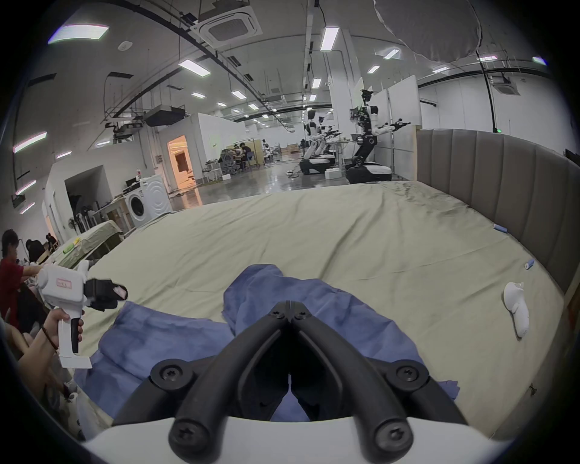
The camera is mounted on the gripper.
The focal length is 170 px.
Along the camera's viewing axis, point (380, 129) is 187 centimetres out.
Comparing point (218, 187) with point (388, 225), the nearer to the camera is point (388, 225).
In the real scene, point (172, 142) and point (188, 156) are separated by 119 centimetres, point to point.
